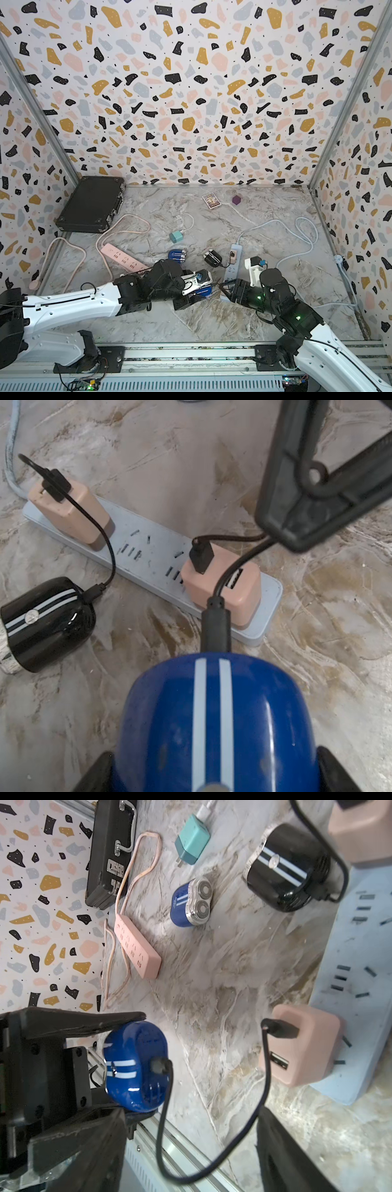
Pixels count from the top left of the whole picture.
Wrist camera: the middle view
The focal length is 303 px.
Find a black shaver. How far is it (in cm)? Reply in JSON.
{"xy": [43, 621], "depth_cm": 21.3}
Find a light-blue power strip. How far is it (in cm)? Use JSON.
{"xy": [148, 546], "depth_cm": 22.9}
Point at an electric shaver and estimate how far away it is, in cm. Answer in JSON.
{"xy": [216, 732], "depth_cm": 7.2}
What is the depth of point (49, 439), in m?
0.329
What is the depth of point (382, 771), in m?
0.183
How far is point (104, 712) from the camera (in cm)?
21.7
